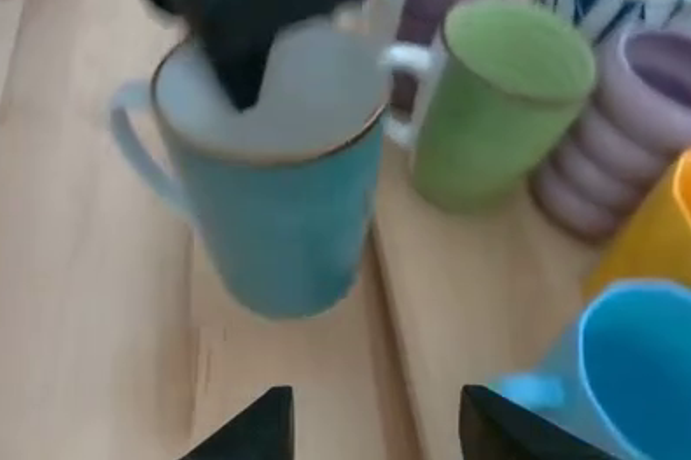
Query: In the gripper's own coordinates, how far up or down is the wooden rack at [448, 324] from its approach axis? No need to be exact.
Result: down 3 inches
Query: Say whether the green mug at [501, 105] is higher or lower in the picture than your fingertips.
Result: higher
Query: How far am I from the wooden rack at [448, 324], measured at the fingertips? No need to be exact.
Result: 9 inches
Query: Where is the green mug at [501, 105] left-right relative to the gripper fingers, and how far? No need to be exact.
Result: right 3 inches
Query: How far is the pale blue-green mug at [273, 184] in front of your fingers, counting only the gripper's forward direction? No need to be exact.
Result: 5 inches
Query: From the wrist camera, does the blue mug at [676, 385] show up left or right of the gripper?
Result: right
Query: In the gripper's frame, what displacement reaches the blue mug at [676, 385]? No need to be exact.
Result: right 6 inches, down 3 inches, forward 5 inches
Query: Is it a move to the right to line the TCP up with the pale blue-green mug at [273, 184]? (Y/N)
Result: N
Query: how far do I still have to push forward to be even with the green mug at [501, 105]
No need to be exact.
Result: 8 inches
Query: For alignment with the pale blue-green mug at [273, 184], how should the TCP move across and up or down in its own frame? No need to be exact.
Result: left 1 inch, up 1 inch
